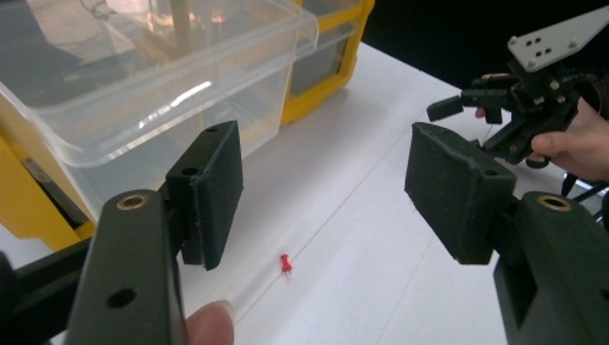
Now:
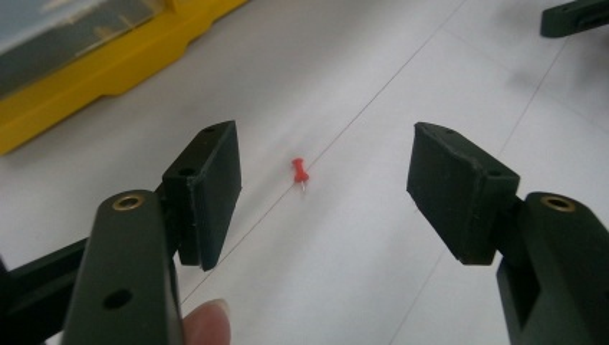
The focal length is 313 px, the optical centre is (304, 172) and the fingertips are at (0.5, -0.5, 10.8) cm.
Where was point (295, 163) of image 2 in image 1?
[282, 258]
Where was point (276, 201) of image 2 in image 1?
[268, 286]
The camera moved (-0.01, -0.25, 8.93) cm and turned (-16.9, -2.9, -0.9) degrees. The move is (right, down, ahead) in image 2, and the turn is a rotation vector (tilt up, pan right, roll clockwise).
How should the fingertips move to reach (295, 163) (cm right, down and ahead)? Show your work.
In image 1: (282, 258)
Lens distortion: small
With the camera's turn undone = (282, 258) rotated by (16.9, 2.9, 0.9) degrees = (298, 163)
Shift in x = 298 - 295 = 3 px, too small to triangulate
Depth by eye: about 18.8 cm
Right of the camera = (x - centre x) * depth / focal length = (295 - 304) * 18.8 / 313 = -0.5 cm
Down from the camera = (y - centre y) * depth / focal length = (163 - 172) * 18.8 / 313 = -0.5 cm
Offset = (right, down, depth) - fingertips = (-0.5, -0.5, 18.8) - (0.5, -0.5, 10.8) = (-1.0, 0.0, 8.0) cm
Is that point where the fingertips would close? no
